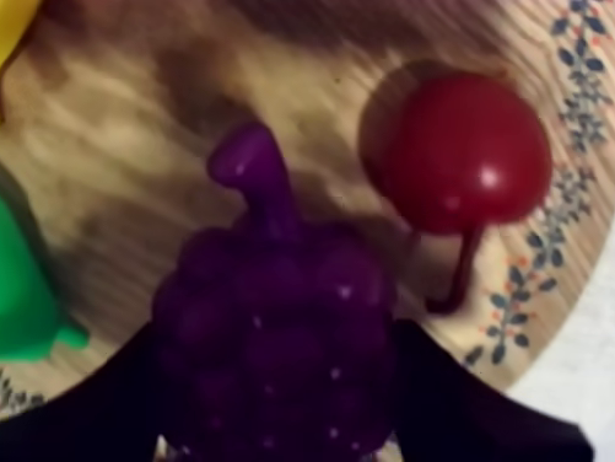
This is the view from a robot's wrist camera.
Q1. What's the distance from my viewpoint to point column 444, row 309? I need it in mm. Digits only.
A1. 151

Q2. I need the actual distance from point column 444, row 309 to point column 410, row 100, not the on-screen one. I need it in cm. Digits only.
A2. 6.9

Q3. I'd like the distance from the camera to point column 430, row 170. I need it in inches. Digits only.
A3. 4.4

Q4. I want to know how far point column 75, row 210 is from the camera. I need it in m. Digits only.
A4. 0.149

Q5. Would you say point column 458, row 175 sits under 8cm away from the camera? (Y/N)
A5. N

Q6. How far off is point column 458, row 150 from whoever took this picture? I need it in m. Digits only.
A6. 0.109

